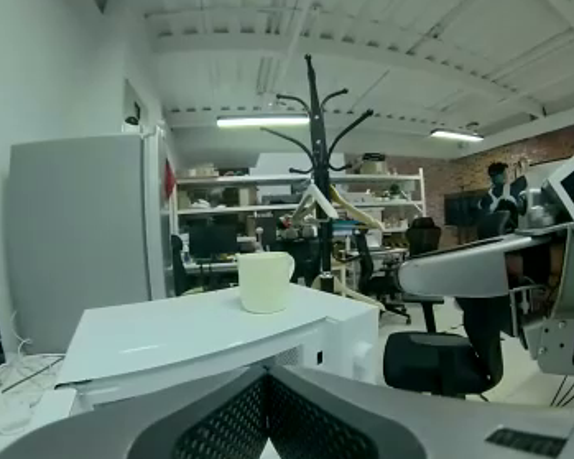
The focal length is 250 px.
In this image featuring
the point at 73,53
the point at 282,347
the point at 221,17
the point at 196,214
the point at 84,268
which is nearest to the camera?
the point at 282,347

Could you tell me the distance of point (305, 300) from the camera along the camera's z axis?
1.468 feet

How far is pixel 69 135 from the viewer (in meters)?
0.995

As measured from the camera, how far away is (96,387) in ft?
0.595

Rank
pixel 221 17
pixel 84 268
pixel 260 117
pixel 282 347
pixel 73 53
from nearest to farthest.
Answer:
pixel 282 347 < pixel 84 268 < pixel 73 53 < pixel 221 17 < pixel 260 117

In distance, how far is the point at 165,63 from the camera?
85.34 inches

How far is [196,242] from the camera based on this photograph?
9.907ft

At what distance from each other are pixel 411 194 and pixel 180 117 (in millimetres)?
4110

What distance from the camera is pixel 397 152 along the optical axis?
450.7cm

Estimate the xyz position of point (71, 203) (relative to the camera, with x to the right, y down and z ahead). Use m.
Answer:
(-0.686, -0.091, 0.631)

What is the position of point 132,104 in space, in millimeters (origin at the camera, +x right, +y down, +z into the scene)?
(-1023, -856, 1394)

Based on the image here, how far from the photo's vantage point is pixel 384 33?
6.645 ft

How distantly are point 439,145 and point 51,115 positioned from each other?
5.988 meters

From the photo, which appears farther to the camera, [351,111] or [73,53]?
[351,111]

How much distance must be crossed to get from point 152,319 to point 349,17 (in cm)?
264.5

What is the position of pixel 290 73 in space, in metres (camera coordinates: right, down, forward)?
(0.061, -1.834, 2.655)

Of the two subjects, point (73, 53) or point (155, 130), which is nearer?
point (155, 130)

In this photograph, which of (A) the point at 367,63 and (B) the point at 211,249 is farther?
(B) the point at 211,249

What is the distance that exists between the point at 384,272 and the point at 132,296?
9.555ft

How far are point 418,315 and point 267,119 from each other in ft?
10.048

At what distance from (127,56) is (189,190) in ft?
7.710

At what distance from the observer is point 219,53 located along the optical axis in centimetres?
195.4

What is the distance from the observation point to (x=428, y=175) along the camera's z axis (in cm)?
475.9
